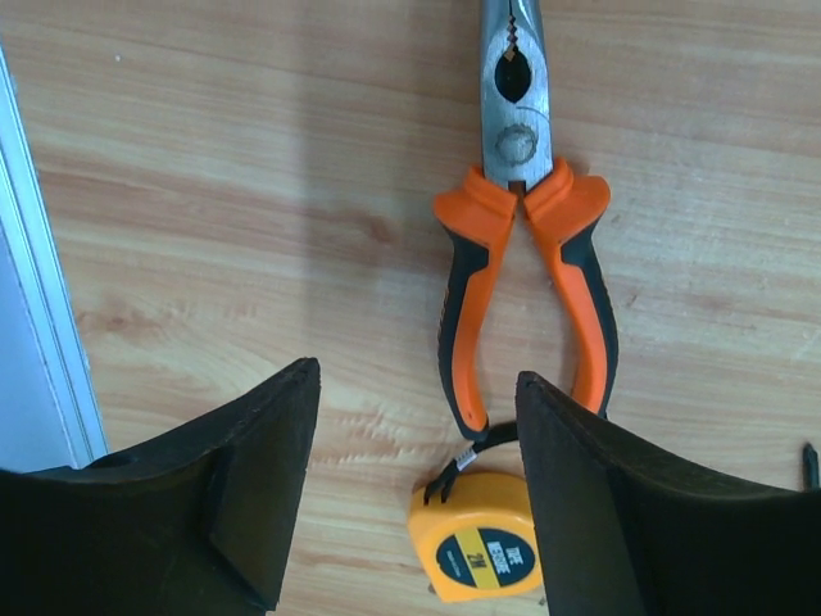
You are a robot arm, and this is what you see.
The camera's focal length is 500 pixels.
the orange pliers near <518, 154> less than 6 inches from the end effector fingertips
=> Yes.
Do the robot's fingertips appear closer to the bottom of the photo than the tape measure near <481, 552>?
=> No.
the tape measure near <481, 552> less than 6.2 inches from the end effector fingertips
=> Yes.
